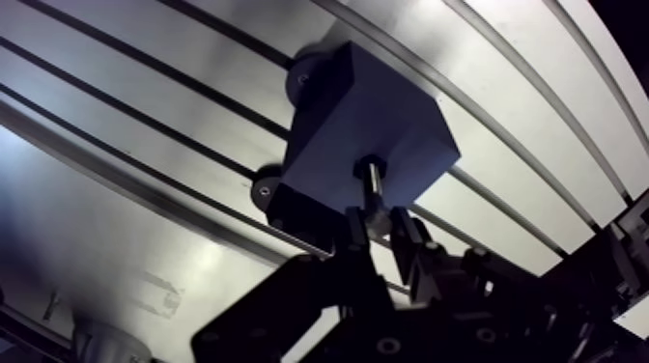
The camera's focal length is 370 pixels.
Q1. Estimate depth: the blue block @ (367, 125).
A1. 187 mm

Q2. Give the 3D distance separating point (337, 51) and the blue block @ (367, 125).
A2. 72 mm

Q3. Straight-line distance, point (476, 94) to point (29, 313)?
A3. 803 mm

Q4. Which one is closer up, point (29, 313) or point (476, 94)?
A4. Point (476, 94)

Q5. Estimate depth: point (510, 39).
A5. 211 mm

